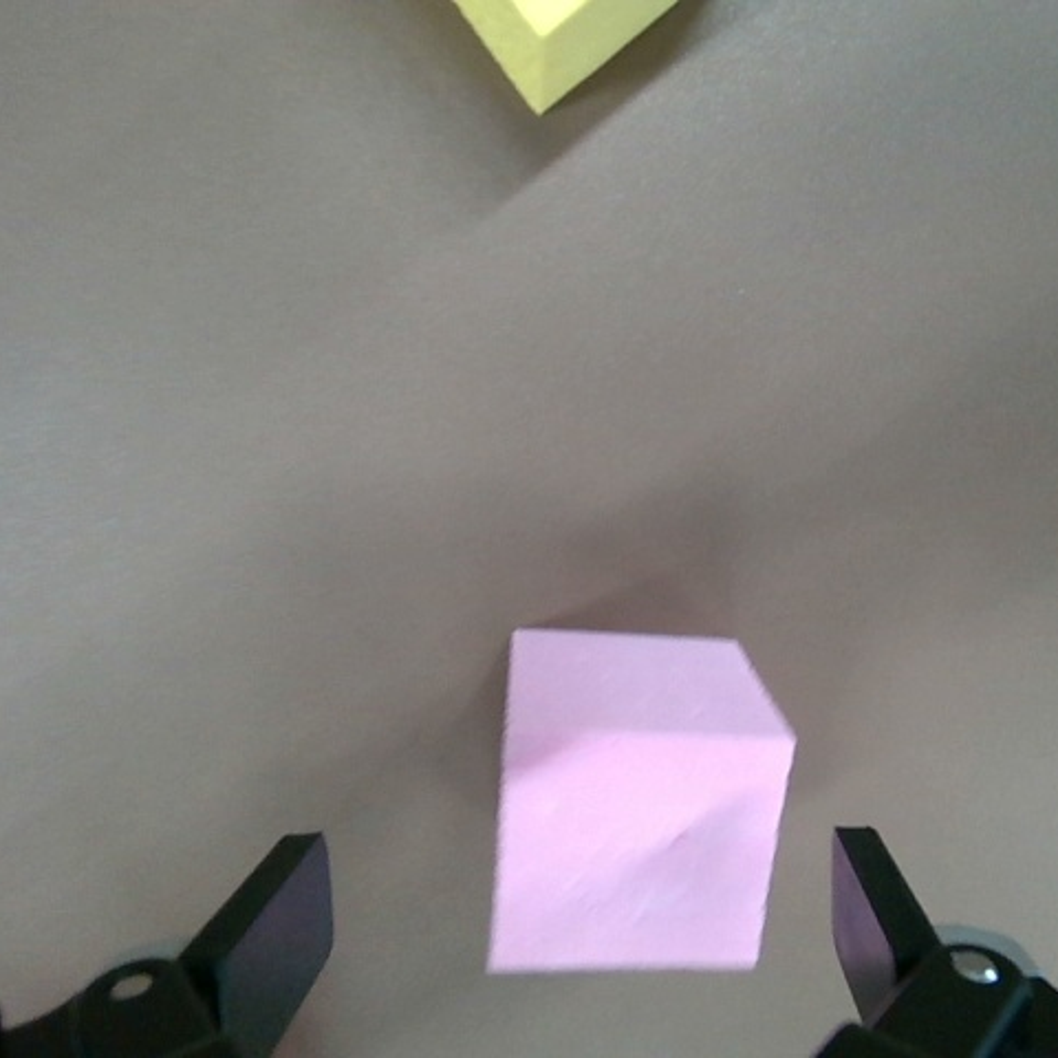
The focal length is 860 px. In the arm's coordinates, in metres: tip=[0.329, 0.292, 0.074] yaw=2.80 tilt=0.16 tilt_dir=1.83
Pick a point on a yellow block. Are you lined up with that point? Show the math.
Yellow block: pixel (569, 34)
Spot straight below the gripper: (579, 806)
Gap right in the picture ≈ 0.002 m
Gap up in the picture ≈ 0.146 m
Picture right, in the arm's axes = (cos(yaw), sin(yaw)) = (cos(2.80), sin(2.80)) = (-0.942, 0.335)
Picture up, in the arm's axes = (-sin(yaw), cos(yaw)) = (-0.335, -0.942)
Move = gap right * picture right + gap up * picture up = 0.002 * (-0.942, 0.335) + 0.146 * (-0.335, -0.942) = (-0.051, -0.137) m
Goal = tip + move = (0.329, 0.292) + (-0.051, -0.137) = (0.278, 0.155) m
Distance to move = sqrt((-0.051)^2 + (-0.137)^2) = 0.146 m
Lined up (within 0.02 m)? 0.146 >= 0.02, so no
